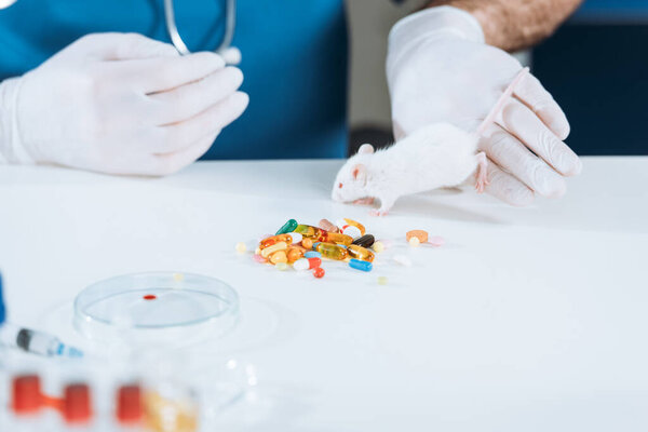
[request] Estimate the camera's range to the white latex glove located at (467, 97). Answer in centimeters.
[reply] approximately 87.6 centimeters
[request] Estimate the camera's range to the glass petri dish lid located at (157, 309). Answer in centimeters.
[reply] approximately 62.6 centimeters
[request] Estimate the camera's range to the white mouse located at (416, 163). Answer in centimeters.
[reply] approximately 79.8 centimeters
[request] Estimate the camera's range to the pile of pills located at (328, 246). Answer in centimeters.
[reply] approximately 72.6 centimeters
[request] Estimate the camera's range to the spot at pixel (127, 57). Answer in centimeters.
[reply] approximately 91.9 centimeters
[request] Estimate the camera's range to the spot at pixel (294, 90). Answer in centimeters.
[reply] approximately 110.1 centimeters
